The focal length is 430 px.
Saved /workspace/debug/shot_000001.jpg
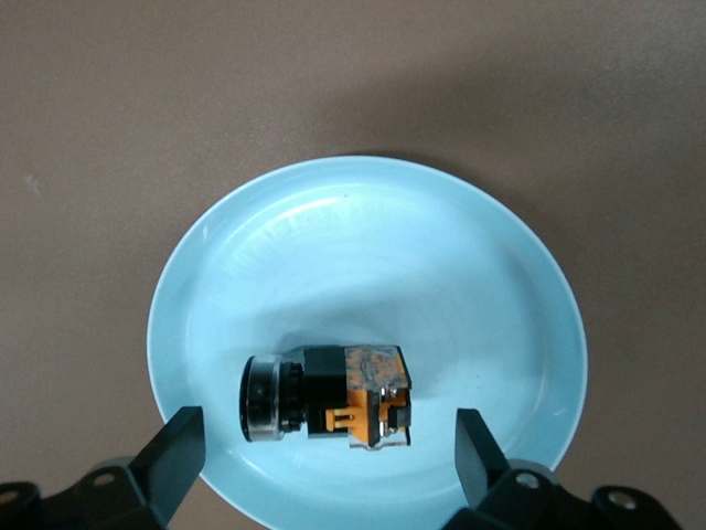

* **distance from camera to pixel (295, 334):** 19.4 centimeters
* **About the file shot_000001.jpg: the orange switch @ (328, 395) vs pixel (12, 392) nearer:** the orange switch @ (328, 395)
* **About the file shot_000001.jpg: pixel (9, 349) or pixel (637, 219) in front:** pixel (637, 219)
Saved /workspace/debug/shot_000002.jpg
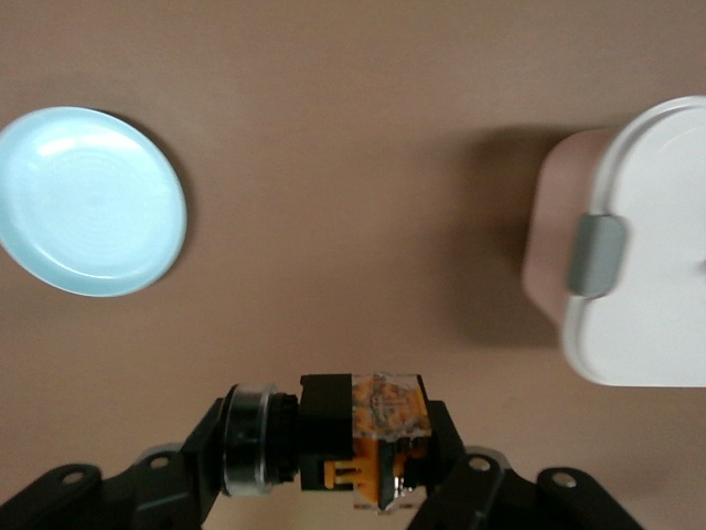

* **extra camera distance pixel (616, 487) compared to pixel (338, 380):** 46.0 centimeters
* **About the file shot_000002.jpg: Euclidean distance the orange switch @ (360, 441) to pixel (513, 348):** 44.5 centimeters
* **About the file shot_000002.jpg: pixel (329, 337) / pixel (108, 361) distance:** 25.3 centimeters
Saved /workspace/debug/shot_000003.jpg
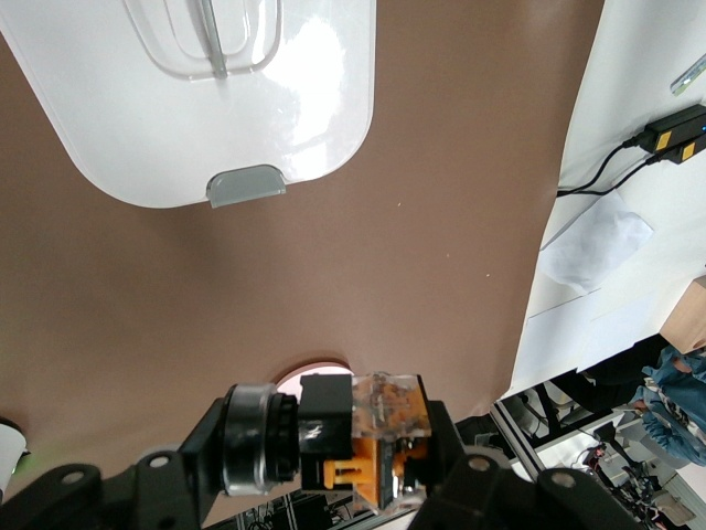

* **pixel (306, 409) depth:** 13.0 centimeters
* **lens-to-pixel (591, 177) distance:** 74.6 centimeters
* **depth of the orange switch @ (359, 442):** 12.3 centimeters
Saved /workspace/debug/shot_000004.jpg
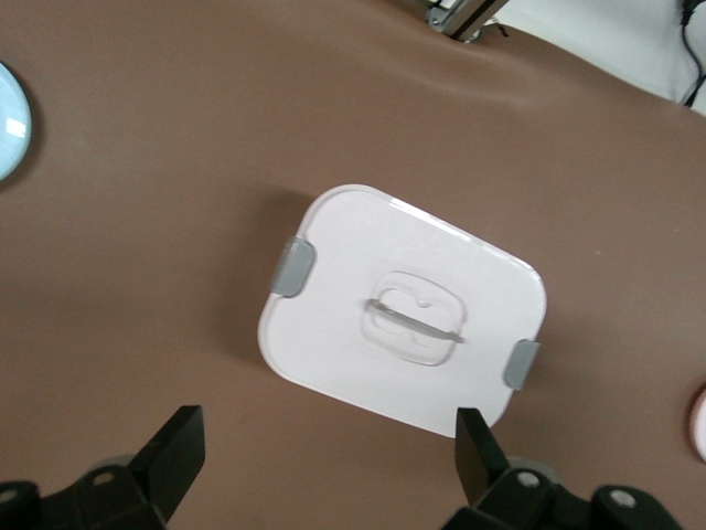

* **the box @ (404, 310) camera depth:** 49.8 centimeters
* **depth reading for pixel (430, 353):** 50.9 centimeters
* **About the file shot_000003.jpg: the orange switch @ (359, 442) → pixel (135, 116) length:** 28.2 centimeters
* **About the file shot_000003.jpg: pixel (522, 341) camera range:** 105.9 centimeters
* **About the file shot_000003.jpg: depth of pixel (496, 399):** 122.6 centimeters
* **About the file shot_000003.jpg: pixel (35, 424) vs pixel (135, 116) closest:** pixel (135, 116)
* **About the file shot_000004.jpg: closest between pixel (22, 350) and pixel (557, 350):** pixel (22, 350)
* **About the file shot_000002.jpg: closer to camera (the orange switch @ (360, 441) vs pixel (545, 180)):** the orange switch @ (360, 441)
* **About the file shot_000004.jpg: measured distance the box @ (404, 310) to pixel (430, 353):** 6.3 centimeters
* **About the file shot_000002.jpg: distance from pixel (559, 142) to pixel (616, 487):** 50.1 centimeters
